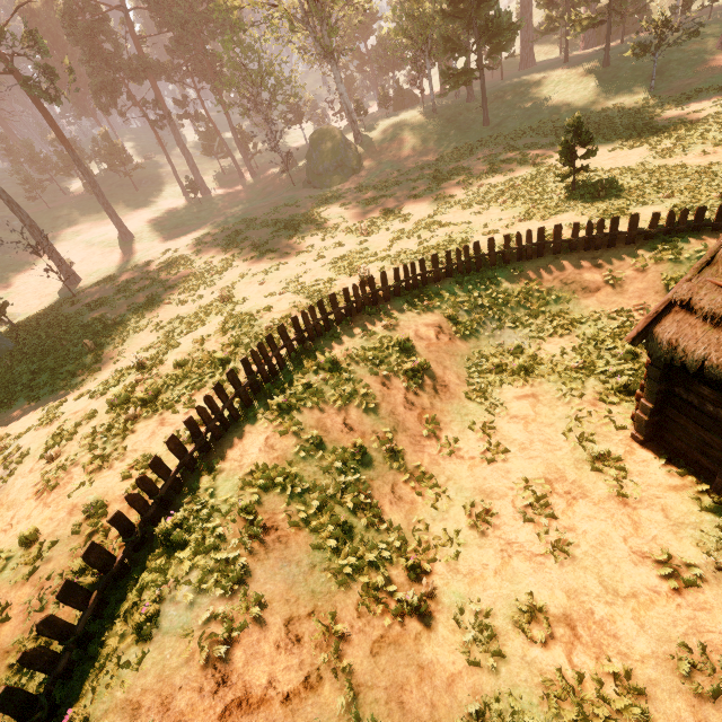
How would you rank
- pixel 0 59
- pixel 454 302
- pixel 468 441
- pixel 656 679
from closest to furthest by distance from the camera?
pixel 656 679 < pixel 468 441 < pixel 454 302 < pixel 0 59

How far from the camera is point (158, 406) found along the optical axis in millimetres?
11375

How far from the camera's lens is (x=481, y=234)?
18609mm

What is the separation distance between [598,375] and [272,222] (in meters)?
28.4

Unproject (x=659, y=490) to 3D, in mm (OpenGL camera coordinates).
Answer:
(6722, -2910, -8133)

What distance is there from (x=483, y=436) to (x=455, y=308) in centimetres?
593

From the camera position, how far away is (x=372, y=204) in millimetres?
29156

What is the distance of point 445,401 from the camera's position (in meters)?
11.8

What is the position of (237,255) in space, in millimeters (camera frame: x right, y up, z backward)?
(-9250, 7898, -27031)

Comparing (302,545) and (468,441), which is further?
(468,441)

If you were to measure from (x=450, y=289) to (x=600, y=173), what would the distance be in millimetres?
13188

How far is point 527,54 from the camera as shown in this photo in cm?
4506

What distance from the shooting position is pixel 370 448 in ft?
34.0

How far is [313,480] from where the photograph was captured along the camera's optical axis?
9.13 meters

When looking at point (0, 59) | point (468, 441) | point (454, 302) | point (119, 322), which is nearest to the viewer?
point (468, 441)

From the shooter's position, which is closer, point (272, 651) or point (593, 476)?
point (272, 651)

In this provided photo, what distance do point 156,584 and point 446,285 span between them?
44.7 ft

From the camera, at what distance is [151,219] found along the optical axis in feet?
150

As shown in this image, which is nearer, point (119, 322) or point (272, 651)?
point (272, 651)

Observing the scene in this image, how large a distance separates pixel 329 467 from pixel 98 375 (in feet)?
48.3

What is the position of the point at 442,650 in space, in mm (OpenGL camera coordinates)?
(1589, -5620, -7012)

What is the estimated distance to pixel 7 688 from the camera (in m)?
4.78

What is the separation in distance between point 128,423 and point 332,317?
778cm
